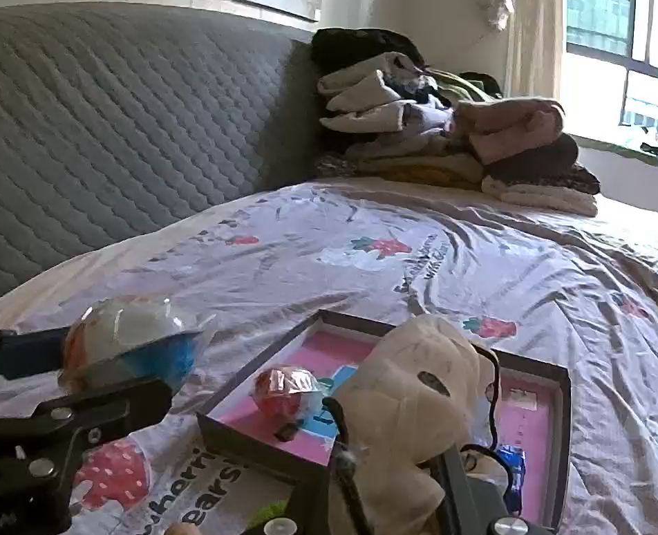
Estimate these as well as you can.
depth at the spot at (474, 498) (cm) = 7.7
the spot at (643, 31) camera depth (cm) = 232.9
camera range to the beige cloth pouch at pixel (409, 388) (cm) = 9.2
